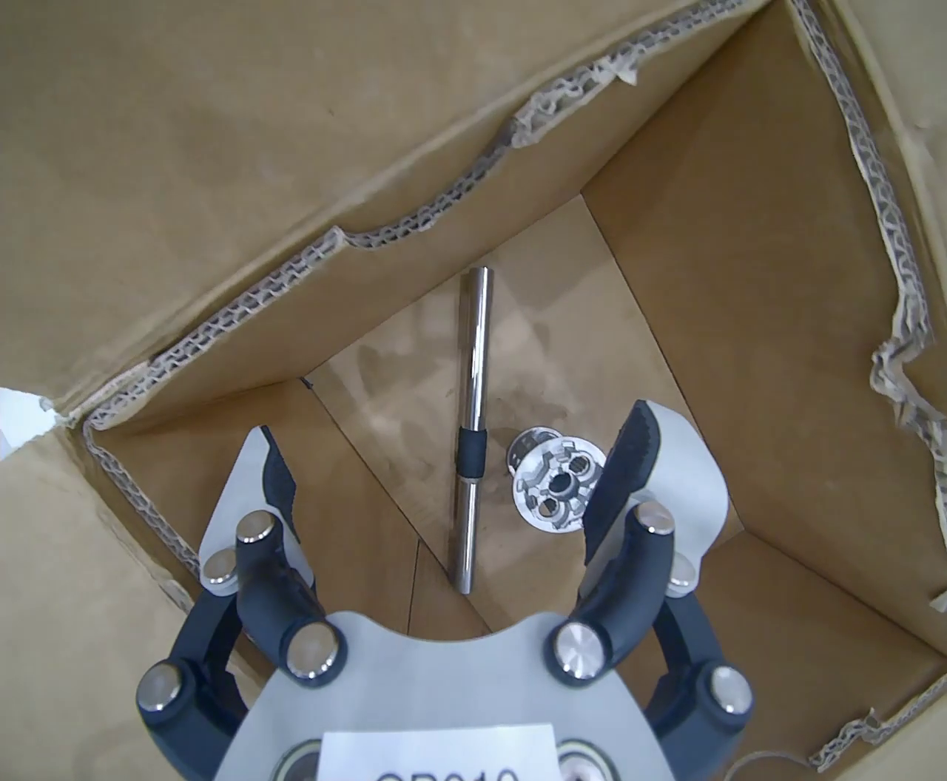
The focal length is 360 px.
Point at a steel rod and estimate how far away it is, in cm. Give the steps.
Location: (474, 384)
Opposite edges: (463, 594), (477, 266)
Span in pixels = √((477 - 463)² + (594 - 266)²) = 328 px
Real span ≈ 25.0 cm
Depth = focal length × real span / span in pixels = 360 × 25.0 / 328 = 27.4 cm
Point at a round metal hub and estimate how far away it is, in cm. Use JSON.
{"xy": [550, 492], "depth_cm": 24.2}
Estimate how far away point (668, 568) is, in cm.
7.2
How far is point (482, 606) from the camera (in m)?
0.307
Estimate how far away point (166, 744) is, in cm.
6.2
